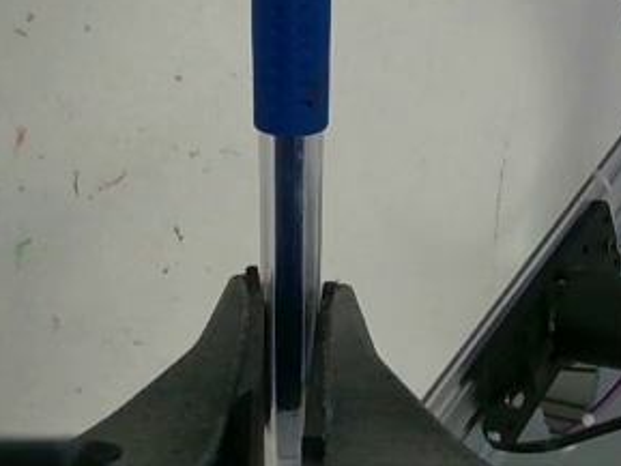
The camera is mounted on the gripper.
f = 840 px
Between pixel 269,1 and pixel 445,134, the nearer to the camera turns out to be pixel 269,1.
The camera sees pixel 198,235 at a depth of 14.1 inches.
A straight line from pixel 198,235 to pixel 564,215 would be 13.3 inches long.
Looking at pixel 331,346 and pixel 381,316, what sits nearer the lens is pixel 331,346.
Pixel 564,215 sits 23.8 inches from the camera.
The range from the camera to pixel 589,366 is 23.8 inches.
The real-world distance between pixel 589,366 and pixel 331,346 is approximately 21.3 inches.
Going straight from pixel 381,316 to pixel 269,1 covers 14.1 inches.
